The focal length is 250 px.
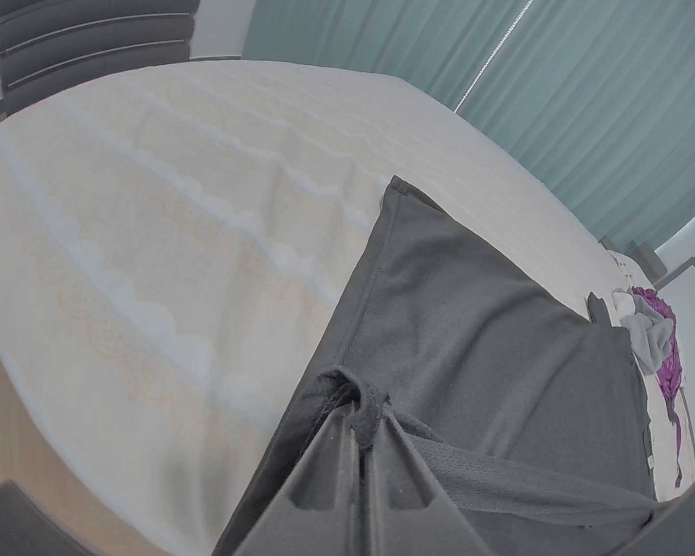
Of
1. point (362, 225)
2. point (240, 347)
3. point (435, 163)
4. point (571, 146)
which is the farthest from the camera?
point (571, 146)

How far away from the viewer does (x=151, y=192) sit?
13.8cm

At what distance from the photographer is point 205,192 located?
6.11 inches

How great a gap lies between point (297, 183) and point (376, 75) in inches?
36.20

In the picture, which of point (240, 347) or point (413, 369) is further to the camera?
point (413, 369)

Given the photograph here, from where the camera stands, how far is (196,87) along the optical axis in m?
0.24

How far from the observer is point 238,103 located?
0.836ft

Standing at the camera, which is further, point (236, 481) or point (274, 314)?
point (274, 314)

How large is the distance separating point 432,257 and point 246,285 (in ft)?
0.46

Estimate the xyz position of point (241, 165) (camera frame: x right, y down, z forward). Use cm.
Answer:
(-8.6, -9.0, 18.6)

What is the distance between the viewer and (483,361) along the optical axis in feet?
0.52

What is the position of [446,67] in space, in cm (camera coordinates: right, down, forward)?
(53.9, -119.4, 110.8)

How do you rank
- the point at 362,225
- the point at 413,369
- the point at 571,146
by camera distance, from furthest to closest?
the point at 571,146 > the point at 362,225 > the point at 413,369

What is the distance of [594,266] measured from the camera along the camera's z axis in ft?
1.85

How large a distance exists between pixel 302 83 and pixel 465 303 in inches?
17.74

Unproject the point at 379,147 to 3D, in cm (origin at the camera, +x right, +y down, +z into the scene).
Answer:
(4.1, -17.3, 31.3)

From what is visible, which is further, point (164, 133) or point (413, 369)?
point (164, 133)

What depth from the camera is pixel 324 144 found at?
0.850 ft

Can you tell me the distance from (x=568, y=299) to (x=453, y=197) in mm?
242

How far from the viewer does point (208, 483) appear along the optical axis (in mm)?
76

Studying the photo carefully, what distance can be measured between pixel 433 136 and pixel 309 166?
39.8cm

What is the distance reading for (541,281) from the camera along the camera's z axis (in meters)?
0.29

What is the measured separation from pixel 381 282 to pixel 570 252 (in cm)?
60.1
